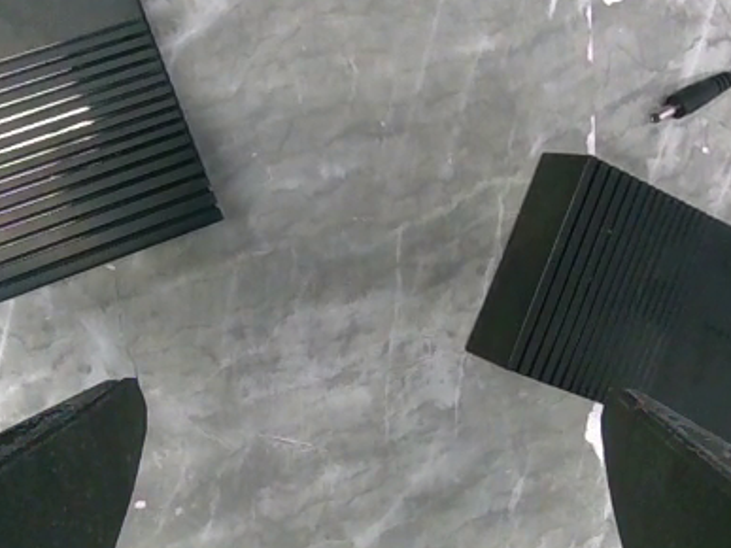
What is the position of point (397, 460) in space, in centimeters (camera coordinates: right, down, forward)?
(1.0, 5.8, 25.4)

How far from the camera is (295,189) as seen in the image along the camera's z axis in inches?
9.25

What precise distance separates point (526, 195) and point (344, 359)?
0.076m

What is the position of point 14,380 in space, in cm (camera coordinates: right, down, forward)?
(-9.4, 2.9, 22.1)

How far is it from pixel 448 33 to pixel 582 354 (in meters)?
0.102

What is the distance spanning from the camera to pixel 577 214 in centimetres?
23.0

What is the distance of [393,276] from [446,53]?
68 mm

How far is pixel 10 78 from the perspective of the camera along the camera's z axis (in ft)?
0.616

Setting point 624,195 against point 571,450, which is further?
point 571,450

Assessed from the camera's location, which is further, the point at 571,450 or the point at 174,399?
the point at 571,450

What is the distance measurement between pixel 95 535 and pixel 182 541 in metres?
0.115

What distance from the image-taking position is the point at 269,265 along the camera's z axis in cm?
23.5

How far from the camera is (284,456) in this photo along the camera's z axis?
0.243 metres

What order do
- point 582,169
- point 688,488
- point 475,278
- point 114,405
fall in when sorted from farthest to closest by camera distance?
point 475,278 → point 582,169 → point 114,405 → point 688,488

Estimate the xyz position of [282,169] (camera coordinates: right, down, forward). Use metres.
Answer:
(-0.023, -0.029, 0.233)

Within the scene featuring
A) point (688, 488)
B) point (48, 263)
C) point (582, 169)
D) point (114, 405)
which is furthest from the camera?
point (582, 169)

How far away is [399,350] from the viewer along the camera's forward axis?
24.9 centimetres

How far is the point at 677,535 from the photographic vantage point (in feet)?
0.347

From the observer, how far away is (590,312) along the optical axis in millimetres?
235

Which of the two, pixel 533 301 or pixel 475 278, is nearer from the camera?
pixel 533 301

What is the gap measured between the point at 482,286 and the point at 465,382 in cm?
3.1

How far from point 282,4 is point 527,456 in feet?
0.522

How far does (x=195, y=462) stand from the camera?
9.31 inches
